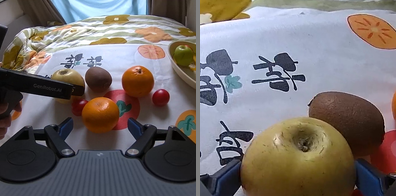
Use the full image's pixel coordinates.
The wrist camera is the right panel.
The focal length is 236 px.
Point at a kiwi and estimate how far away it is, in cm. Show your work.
Pixel: (346, 120)
Edges: (321, 92), (379, 145)
Span in the image = √((379 - 321)² + (145 - 92)²) = 79 px
Real span ≈ 6.3 cm
Depth = focal length × real span / span in the image = 236 × 6.3 / 79 = 18.8 cm
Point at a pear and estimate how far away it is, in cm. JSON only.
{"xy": [298, 171], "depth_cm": 11.0}
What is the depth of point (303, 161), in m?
0.113
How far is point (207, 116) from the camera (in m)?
0.188
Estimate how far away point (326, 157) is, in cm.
11.6
